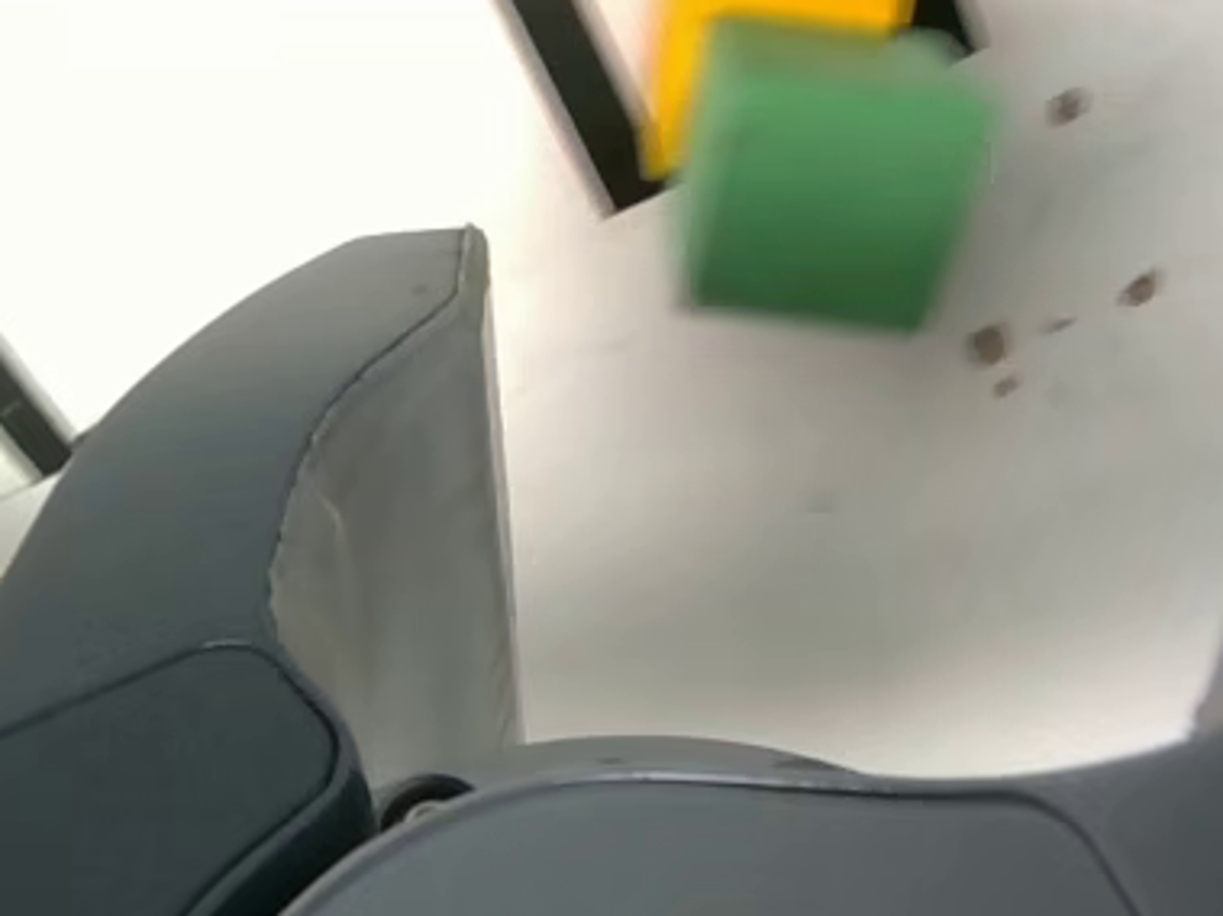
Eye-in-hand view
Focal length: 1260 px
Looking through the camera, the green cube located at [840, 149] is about 185 millimeters away.
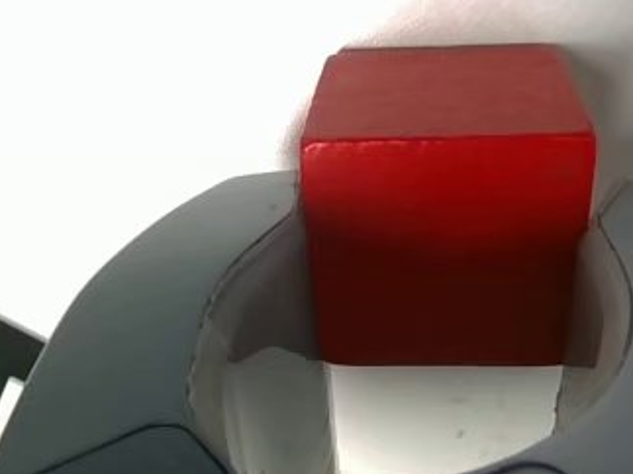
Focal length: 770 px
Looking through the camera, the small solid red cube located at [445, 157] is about 101 millimeters away.
